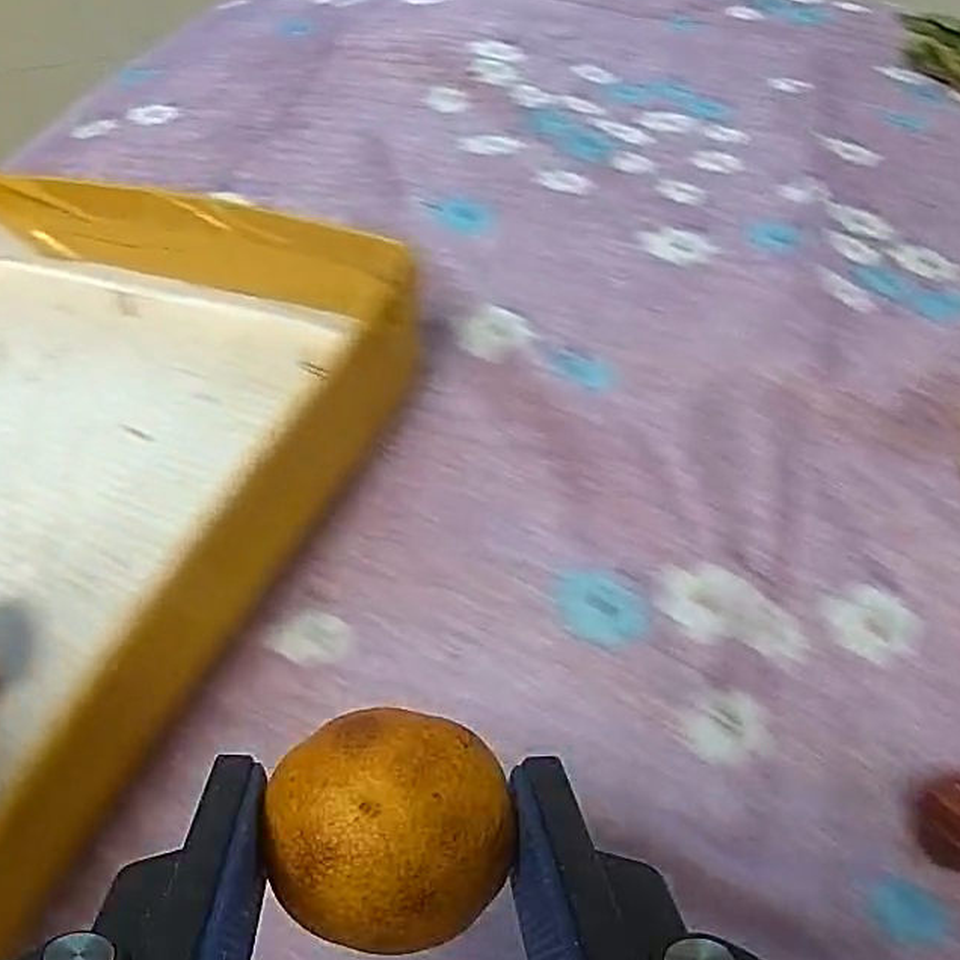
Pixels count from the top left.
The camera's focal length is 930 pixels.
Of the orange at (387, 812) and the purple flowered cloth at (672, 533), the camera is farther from the purple flowered cloth.
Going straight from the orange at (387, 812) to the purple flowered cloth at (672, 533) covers 6.1 inches.
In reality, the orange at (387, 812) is 1.2 inches wide.
